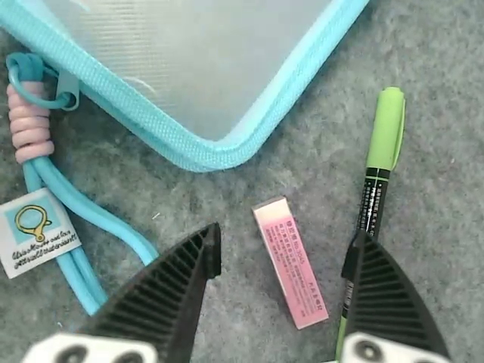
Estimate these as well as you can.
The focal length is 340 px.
> Please, the length of the pink eraser? A rough figure will do.
It measures roughly 60 mm.
> Quick check: width of the pink eraser? A rough figure will do.
About 17 mm.
> i need the depth for the paper tag
A rough figure will do.
Depth: 148 mm.
